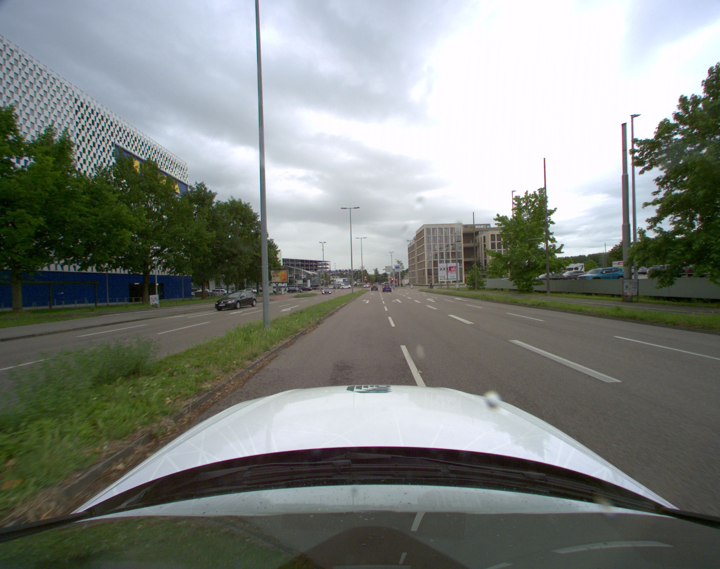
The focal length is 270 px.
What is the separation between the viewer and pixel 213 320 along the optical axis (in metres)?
13.7

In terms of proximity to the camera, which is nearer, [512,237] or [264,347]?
[264,347]

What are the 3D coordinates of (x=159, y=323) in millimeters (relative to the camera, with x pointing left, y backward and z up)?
(10590, -13903, -2071)

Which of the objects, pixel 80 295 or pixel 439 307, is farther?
pixel 80 295

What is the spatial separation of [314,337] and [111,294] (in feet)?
158

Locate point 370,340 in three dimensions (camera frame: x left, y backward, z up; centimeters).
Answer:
(-15, -734, -155)

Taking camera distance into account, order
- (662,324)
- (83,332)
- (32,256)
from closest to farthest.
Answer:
(662,324) < (83,332) < (32,256)

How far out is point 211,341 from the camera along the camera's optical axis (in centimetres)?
661

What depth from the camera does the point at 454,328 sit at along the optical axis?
904 cm

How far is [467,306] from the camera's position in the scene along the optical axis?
1739cm

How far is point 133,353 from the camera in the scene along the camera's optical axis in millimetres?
4180

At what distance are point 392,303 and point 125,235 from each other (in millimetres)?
21334

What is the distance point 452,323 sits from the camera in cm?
1019

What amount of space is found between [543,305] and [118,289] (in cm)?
5425

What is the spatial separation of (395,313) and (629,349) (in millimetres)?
9196

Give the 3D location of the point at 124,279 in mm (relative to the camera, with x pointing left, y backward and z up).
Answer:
(37669, -42138, 548)

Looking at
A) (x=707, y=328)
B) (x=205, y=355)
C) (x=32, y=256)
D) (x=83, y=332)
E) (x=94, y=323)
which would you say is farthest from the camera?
(x=32, y=256)

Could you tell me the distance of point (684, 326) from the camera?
26.8 ft

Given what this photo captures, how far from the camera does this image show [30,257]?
19.5m

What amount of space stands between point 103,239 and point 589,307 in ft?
105

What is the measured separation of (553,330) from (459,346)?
401 cm

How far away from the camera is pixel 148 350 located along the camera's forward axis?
4.35 meters

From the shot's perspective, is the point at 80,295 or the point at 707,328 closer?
the point at 707,328
